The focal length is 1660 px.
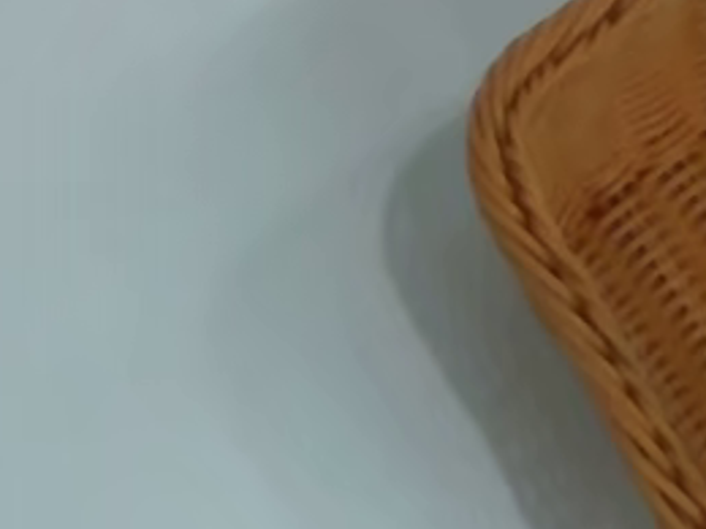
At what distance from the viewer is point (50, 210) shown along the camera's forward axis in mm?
456

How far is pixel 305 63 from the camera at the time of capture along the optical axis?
46.5 centimetres

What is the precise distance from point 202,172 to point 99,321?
0.163ft

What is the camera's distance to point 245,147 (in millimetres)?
461

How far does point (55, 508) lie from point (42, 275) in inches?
2.50

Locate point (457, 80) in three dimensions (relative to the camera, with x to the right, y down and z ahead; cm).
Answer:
(2.9, -5.1, 46.5)

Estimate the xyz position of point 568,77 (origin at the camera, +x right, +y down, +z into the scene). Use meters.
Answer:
(0.052, -0.045, 0.408)

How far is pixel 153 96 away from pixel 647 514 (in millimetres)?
177

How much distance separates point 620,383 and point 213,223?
13.2cm

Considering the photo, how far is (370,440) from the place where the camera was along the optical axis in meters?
0.45

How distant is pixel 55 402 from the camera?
44.6cm

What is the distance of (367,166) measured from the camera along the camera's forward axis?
0.46m

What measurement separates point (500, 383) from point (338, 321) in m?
0.05

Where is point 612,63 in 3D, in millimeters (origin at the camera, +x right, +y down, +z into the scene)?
(64, -49, 416)

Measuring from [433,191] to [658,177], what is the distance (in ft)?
0.20

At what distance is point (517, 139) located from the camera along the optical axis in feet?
1.31

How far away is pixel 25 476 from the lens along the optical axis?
44.2 cm

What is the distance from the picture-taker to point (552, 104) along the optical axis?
41.3 cm
